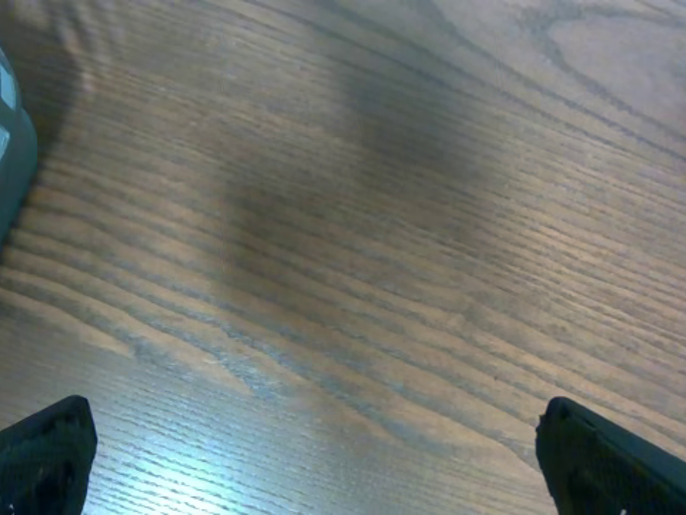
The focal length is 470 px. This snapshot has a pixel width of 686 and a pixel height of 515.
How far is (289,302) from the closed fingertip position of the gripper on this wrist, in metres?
0.14

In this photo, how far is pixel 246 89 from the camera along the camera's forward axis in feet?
0.82

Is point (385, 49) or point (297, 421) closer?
point (297, 421)

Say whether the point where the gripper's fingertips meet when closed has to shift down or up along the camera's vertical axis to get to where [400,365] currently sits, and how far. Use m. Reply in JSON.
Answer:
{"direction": "down", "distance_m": 0.021}

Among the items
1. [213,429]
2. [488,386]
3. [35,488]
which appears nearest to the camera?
[35,488]

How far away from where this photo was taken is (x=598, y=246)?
0.27 m

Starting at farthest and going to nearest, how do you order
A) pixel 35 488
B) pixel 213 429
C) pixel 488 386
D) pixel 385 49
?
pixel 385 49 > pixel 488 386 > pixel 213 429 > pixel 35 488

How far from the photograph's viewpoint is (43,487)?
0.08 m

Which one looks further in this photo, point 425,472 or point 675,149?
point 675,149

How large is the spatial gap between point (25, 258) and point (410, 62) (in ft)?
0.76

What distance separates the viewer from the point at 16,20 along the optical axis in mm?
238

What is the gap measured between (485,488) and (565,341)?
0.285 ft

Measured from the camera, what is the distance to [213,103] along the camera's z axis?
0.25 m

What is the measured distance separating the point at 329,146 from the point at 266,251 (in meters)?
0.07

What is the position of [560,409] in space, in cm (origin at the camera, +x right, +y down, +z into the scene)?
(4.1, 2.9, 9.1)

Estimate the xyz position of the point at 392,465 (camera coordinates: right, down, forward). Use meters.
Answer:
(0.024, 0.102, 0.228)

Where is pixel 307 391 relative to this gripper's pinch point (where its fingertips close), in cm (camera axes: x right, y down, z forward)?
(-1.1, 3.2, 13.3)

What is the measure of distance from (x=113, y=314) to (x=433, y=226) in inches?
6.69

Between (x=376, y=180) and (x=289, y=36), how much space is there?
97 millimetres

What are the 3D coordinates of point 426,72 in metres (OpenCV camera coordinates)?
(0.048, -0.107, 0.270)

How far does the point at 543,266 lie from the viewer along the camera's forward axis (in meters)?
0.26

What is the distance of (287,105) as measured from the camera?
0.25 metres

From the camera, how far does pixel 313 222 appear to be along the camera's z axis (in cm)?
24.4

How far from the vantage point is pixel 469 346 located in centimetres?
24.4

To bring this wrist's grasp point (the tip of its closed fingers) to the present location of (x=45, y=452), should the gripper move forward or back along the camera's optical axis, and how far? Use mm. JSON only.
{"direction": "back", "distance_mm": 19}

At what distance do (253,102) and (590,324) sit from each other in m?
0.22
